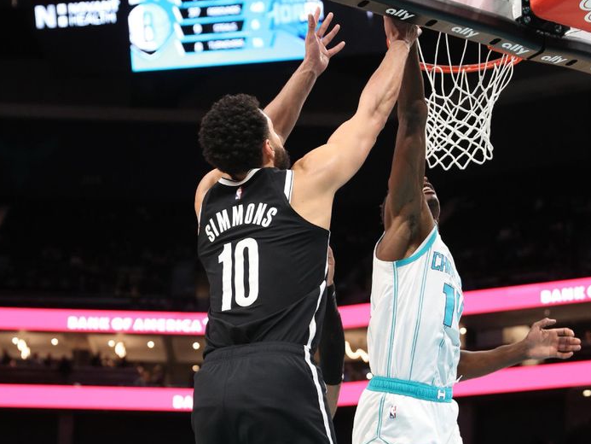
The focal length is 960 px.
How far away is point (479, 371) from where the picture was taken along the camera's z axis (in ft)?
14.8

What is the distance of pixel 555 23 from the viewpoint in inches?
161

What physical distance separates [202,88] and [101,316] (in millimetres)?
6008

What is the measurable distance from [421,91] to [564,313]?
14.0 metres

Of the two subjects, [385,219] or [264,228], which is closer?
[264,228]

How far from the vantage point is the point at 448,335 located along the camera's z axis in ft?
12.9

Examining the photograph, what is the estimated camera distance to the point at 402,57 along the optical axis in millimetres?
3540

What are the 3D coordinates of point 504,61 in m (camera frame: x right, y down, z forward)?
(1.08, -0.83, 4.94)

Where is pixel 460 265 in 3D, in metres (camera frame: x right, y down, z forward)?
(3.21, 0.85, 18.61)

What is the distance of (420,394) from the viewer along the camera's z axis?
3.87 meters

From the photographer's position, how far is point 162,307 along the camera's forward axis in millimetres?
18759

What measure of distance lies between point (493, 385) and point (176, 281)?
7.95 metres

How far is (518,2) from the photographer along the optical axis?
4.05 metres

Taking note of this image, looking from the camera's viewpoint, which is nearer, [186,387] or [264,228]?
[264,228]

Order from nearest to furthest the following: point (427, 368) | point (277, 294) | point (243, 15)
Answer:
point (277, 294), point (427, 368), point (243, 15)

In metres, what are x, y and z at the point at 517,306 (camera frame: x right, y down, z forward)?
(3.73, 1.41, 16.16)

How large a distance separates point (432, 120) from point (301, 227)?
8.63ft

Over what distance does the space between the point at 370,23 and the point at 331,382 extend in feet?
32.1

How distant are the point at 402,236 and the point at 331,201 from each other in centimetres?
96

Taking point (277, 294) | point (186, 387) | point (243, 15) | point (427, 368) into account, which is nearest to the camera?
point (277, 294)

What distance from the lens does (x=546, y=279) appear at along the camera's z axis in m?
16.1

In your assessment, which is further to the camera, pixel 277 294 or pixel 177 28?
pixel 177 28

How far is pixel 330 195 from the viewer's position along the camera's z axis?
306 cm
